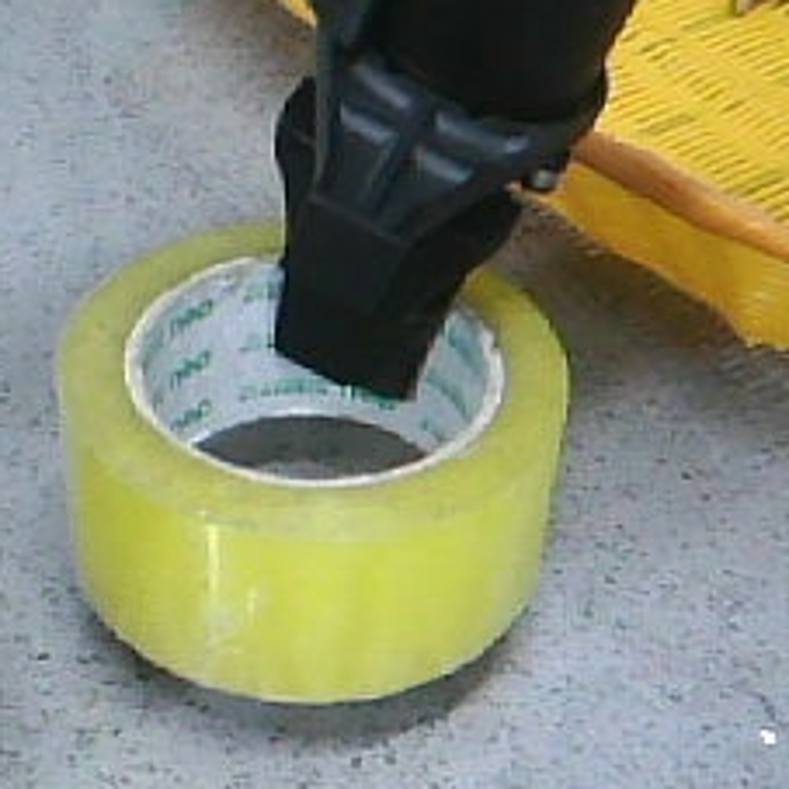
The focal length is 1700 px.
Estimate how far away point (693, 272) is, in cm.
46.4
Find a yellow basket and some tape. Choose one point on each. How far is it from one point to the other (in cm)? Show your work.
Yellow basket: pixel (731, 151), depth ≈ 56.7 cm
Tape: pixel (293, 533), depth ≈ 33.9 cm
Difference across the image ≈ 17.1 cm
Depth difference = 56.7 - 33.9 = 22.8 cm
Distance = √(difference across the image² + depth difference²) = √(17.1² + 22.8²) = 28.5 cm
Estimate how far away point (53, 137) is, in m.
0.555
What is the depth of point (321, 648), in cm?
35.6
